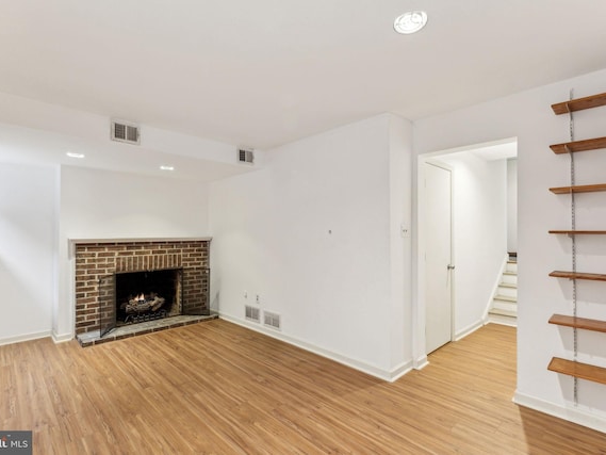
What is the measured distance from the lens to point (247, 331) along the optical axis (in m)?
4.69

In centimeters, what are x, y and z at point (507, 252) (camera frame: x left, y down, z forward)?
(-364, 44, 584)

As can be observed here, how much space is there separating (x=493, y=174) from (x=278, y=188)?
3.56 m

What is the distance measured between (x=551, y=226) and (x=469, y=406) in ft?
5.26

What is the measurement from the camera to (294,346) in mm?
4077

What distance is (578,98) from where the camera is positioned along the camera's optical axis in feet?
8.00

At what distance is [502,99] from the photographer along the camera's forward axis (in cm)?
284

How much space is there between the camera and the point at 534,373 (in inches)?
105

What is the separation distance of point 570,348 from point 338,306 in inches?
79.1

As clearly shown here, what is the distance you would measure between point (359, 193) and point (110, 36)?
2.44m

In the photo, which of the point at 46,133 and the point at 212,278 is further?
the point at 212,278

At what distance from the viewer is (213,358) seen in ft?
12.2

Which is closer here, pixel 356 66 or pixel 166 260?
pixel 356 66

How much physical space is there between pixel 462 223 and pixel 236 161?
10.5 ft

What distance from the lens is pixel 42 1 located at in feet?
5.21

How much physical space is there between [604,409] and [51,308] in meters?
6.04

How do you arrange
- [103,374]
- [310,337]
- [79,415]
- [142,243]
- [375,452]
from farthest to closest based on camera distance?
[142,243], [310,337], [103,374], [79,415], [375,452]

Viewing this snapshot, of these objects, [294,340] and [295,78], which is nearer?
[295,78]

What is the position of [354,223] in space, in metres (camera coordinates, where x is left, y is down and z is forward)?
(-0.55, -0.05, 3.50)

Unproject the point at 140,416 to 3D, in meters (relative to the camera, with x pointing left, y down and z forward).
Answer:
(1.29, 1.49, 2.56)

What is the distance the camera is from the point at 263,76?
2411mm

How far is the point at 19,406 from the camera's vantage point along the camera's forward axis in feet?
8.80

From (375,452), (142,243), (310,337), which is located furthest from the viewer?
(142,243)
